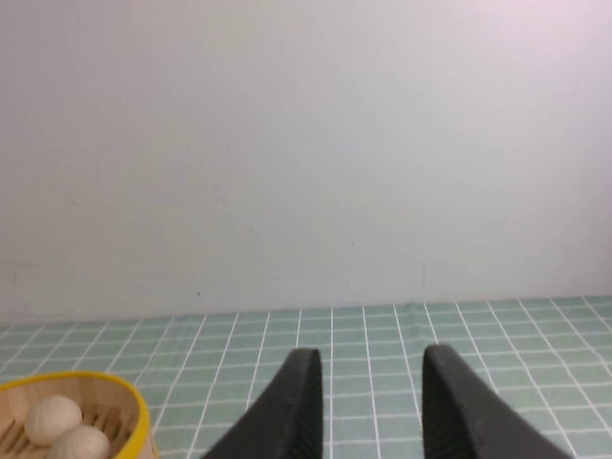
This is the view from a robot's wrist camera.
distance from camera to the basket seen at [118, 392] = 62.8 cm
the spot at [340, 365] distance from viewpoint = 73.1 cm
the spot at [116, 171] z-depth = 81.0 cm
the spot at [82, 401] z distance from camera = 65.2 cm
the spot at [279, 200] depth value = 81.4 cm
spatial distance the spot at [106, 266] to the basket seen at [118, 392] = 28.7 cm
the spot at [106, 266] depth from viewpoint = 87.1 cm
